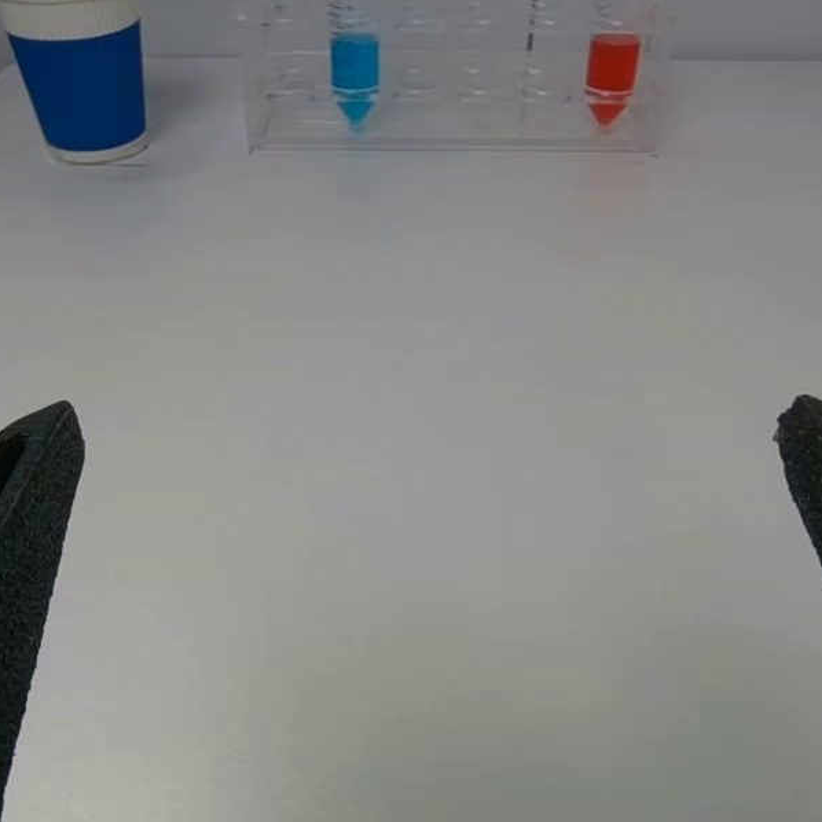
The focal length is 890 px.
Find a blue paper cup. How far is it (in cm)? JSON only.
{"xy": [72, 14], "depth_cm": 44.7}
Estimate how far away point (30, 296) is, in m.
0.40
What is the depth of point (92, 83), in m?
0.47
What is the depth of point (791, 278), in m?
0.41
